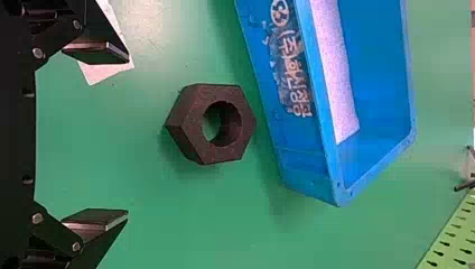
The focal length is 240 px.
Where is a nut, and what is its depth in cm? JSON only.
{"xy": [202, 98], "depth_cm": 25.0}
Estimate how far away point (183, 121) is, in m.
0.242
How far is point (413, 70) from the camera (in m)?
0.616
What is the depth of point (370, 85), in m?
0.425
